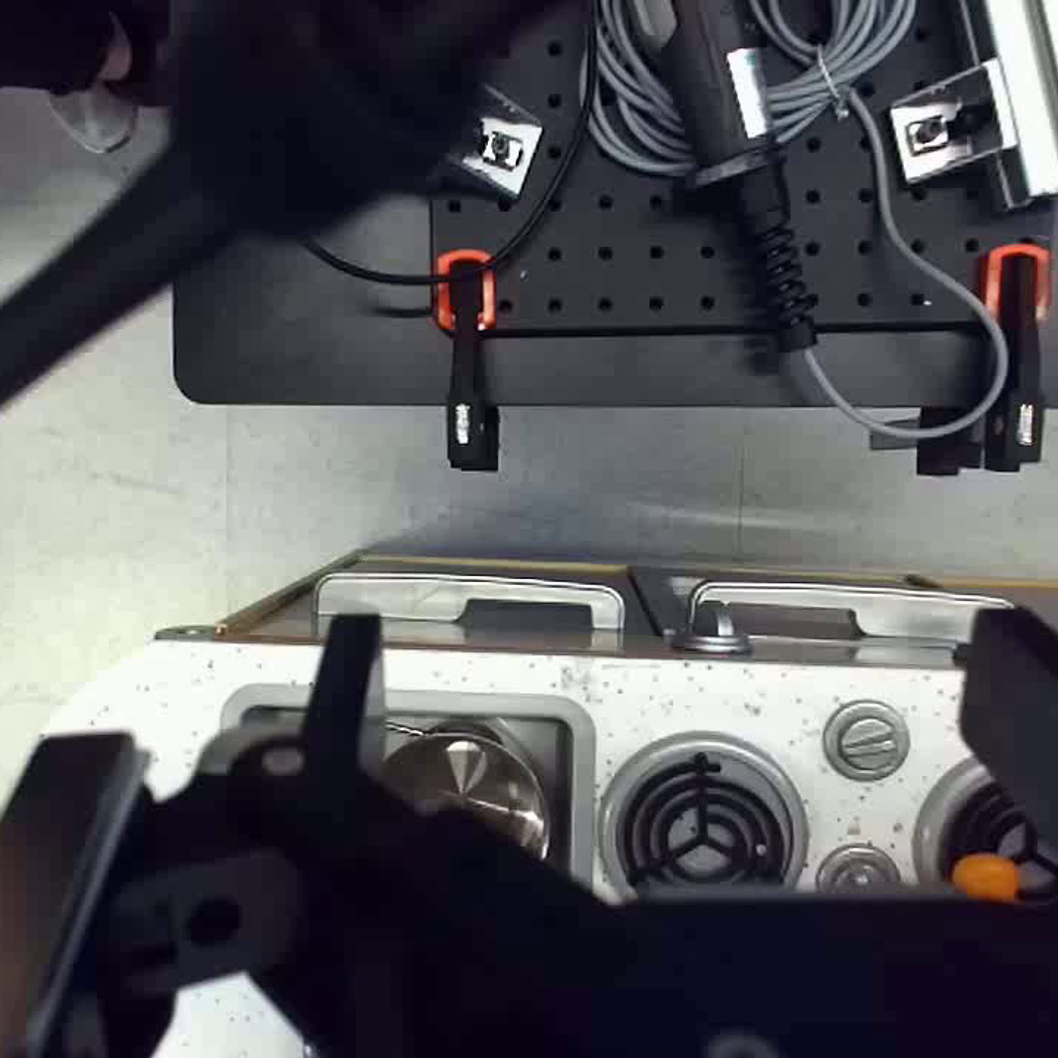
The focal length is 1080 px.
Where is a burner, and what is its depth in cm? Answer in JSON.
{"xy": [703, 810], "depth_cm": 72.0}
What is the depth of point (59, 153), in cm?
132.1
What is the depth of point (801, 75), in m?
0.535
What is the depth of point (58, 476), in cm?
137.6
